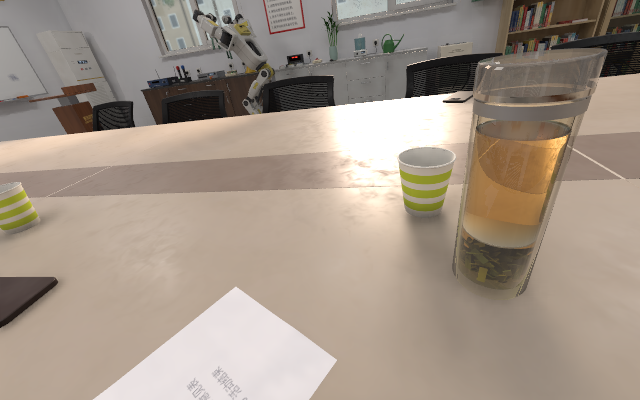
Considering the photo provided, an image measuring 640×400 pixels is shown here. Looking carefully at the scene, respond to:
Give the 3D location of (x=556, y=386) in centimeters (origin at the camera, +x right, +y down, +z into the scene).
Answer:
(16.5, 13.0, 18.8)

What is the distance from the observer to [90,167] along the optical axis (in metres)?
0.86

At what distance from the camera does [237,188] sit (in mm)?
557

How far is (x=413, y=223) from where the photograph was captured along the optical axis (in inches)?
14.63

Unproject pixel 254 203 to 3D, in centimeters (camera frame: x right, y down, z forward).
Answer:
(-11.9, 0.6, 48.9)

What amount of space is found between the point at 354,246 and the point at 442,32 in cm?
425.3

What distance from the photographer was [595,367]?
0.638 ft

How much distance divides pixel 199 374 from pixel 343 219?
9.94 inches

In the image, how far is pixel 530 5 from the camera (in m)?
3.14

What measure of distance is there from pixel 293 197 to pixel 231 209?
0.11 m

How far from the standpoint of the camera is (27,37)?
3980mm

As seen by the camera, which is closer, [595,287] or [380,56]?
[595,287]

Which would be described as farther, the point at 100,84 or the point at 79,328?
the point at 100,84

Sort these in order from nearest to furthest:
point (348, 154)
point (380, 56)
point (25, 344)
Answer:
point (25, 344) → point (348, 154) → point (380, 56)

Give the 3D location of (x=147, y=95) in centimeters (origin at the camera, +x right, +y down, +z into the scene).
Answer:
(-276.3, -167.4, 431.1)

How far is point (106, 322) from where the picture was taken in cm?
29.5

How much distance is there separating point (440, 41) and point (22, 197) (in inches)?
171.60

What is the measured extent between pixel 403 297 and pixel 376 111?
32.60 inches

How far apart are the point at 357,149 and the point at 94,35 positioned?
608.9cm

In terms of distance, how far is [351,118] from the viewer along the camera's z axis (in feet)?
3.07

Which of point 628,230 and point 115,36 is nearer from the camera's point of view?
point 628,230

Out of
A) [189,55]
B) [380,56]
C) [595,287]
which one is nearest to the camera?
[595,287]

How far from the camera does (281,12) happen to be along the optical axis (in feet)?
12.51
